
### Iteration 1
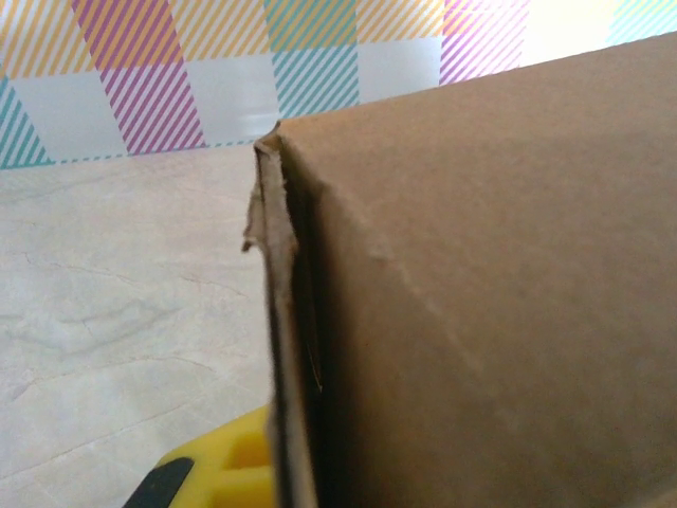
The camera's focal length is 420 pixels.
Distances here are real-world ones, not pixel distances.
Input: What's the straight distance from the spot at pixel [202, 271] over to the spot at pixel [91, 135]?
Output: around 0.286 m
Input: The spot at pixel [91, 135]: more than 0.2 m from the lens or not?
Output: yes
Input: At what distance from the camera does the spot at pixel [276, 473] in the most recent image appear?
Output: around 0.060 m
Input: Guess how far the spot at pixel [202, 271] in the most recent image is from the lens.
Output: around 0.276 m

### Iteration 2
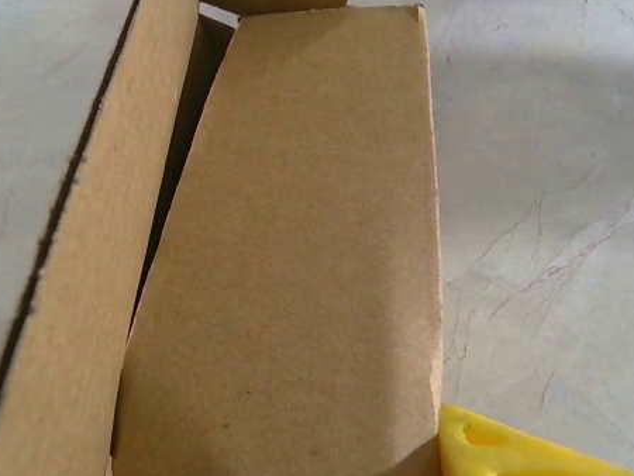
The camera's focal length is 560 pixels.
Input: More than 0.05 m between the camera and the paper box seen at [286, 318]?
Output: yes
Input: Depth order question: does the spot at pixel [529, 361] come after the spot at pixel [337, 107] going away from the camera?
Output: yes
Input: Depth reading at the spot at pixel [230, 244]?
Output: around 0.095 m
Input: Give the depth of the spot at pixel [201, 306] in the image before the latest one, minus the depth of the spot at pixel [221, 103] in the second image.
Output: 0.131 m
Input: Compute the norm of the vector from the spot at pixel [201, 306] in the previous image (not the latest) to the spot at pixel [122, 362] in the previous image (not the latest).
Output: around 0.052 m
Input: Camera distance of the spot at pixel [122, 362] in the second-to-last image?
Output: around 0.221 m
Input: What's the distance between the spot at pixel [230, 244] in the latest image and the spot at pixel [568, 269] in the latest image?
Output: around 0.221 m
